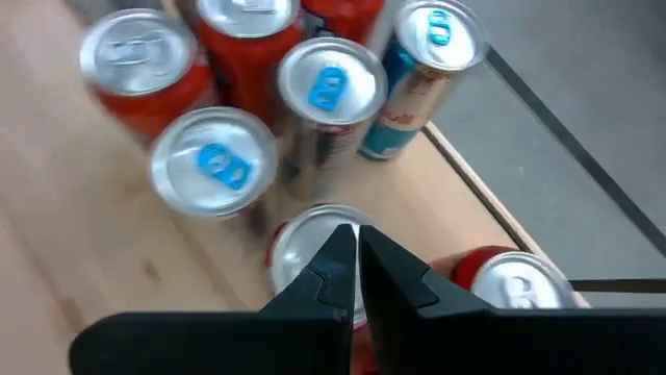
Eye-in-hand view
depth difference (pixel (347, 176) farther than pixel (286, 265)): 6 inches
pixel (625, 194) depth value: 56 inches
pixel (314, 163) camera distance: 8 inches
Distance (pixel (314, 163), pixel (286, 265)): 3 inches
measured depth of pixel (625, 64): 65 inches
